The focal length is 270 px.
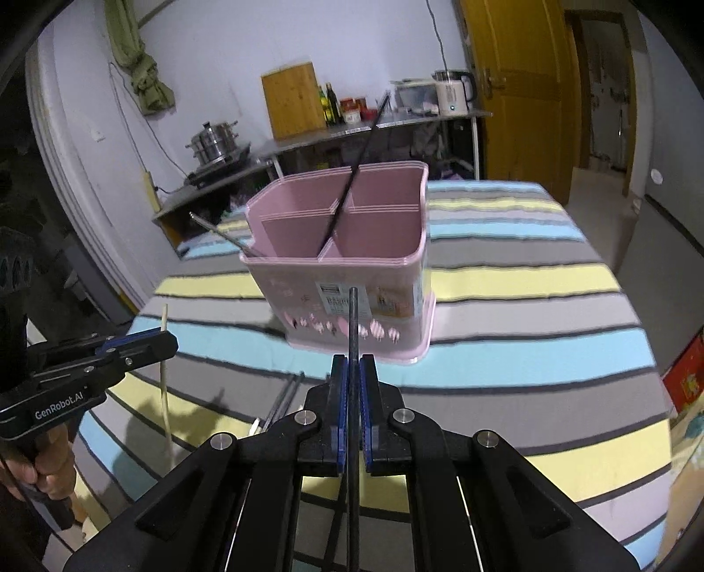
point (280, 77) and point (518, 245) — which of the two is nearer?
point (518, 245)

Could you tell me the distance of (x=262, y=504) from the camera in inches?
1.79

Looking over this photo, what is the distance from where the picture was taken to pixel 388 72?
1173 mm

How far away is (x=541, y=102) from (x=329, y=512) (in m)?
1.929

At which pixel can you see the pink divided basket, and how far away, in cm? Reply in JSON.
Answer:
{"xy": [396, 282], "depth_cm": 16.9}

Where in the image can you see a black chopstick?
(353, 326)

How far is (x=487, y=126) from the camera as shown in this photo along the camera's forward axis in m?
1.113

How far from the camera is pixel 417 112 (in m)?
1.164

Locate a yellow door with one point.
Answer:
[519,88]

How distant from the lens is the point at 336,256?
21.4 cm

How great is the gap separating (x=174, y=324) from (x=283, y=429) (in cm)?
36.5

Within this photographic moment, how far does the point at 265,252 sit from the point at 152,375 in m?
0.246

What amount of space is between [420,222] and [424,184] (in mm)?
27

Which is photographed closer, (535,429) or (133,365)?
(133,365)

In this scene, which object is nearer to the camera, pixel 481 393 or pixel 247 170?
pixel 481 393

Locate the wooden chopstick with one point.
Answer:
(164, 387)

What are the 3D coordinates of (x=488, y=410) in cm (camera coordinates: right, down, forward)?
(10.6, 8.8, 17.5)

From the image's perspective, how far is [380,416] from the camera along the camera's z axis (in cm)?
8.0

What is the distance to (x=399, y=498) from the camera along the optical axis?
148 millimetres

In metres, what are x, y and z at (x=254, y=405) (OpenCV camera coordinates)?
(-0.089, 0.102, 0.229)

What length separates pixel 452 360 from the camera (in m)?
0.217
